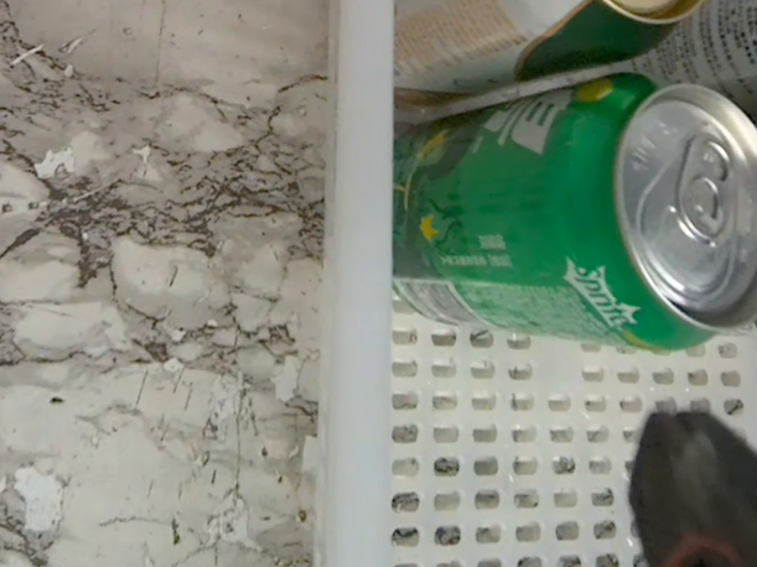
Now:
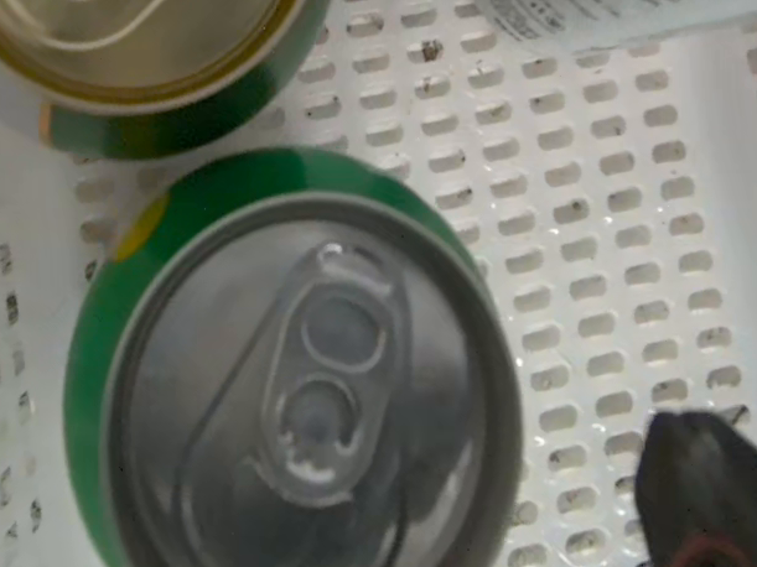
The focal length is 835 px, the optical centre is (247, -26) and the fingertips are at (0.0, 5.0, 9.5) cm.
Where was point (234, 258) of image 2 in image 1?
[669, 109]
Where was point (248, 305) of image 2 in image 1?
[673, 135]
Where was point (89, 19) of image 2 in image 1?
out of view
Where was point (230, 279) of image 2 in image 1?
[665, 120]
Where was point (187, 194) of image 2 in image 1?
[621, 80]
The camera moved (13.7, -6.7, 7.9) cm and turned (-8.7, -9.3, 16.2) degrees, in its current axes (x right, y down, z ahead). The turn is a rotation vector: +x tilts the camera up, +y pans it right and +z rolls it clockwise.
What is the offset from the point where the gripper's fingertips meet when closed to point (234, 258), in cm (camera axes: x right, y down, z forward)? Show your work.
Same point in image 1: (669, 109)
Lens distortion: small
Without the rotation = (669, 109) rotated by (8.7, 9.3, -16.2) degrees = (859, -166)
Shift in x = 859 - 234 = 625 px
Pixels from centre = 859 - 247 = 612 px
Depth = (focal length · move right - pixels from centre · move ahead) / shift = (835 · 13.7 - 612 · 7.9) / 625 = (11439.5 - 4834.8) / 625 = 6604.7 / 625 = 10.6 cm
Right of the camera ≈ -0.2 cm
Down from the camera ≈ 3.3 cm
Offset = (right, down, depth) - fingertips = (-0.2, 3.3, 10.6) - (0.0, 5.0, 9.5) = (-0.2, -1.7, 1.1) cm
Is that point where the fingertips would close? no
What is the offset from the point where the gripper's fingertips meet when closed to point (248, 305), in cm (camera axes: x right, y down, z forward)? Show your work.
Same point in image 1: (673, 135)
Lens distortion: small
Without the rotation = (673, 135) rotated by (8.7, 9.3, -16.2) degrees = (869, -139)
Shift in x = 869 - 248 = 621 px
Pixels from centre = 869 - 247 = 622 px
Depth = (focal length · move right - pixels from centre · move ahead) / shift = (835 · 13.7 - 622 · 7.9) / 621 = (11439.5 - 4913.8) / 621 = 6525.7 / 621 = 10.5 cm
Right of the camera ≈ 0.0 cm
Down from the camera ≈ 3.9 cm
Offset = (right, down, depth) - fingertips = (0.0, 3.9, 10.5) - (0.0, 5.0, 9.5) = (0.0, -1.1, 1.0) cm
Is that point where the fingertips would close? maybe
